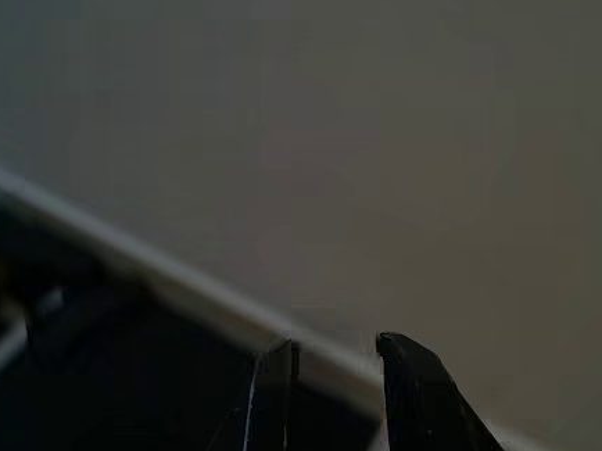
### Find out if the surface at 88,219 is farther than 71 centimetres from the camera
Yes

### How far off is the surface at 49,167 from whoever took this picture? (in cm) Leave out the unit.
88.0

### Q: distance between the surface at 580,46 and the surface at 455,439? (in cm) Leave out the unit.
41.3

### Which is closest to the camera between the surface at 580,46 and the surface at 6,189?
surface at 580,46

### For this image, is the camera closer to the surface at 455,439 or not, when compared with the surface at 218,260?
Yes

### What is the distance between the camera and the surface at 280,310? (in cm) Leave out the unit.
80.2

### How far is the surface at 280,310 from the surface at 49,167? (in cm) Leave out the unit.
42.9

